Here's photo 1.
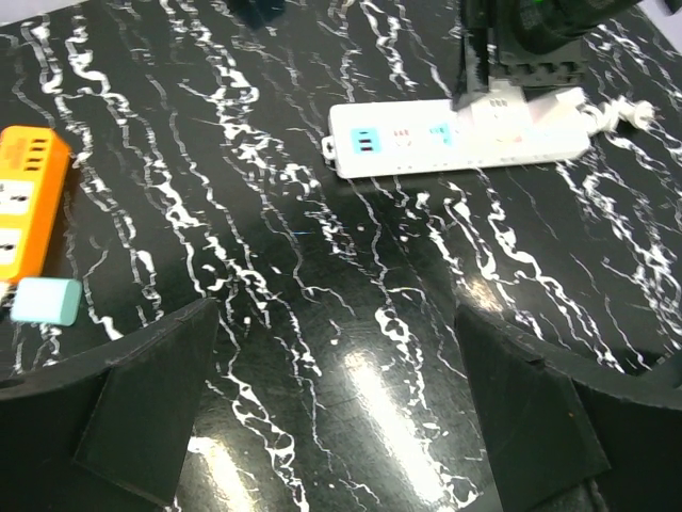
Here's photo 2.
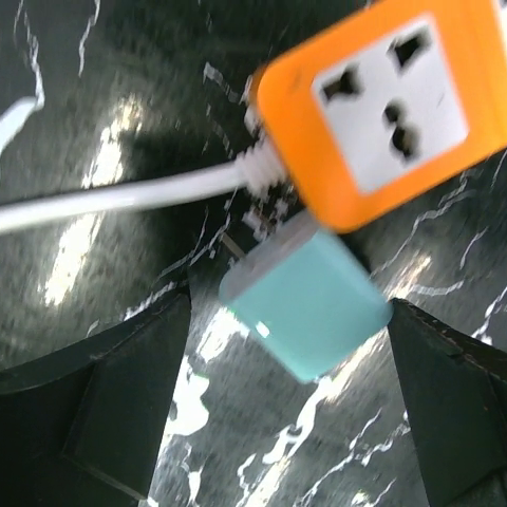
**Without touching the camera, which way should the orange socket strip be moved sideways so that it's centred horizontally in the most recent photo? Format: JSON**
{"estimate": "left"}

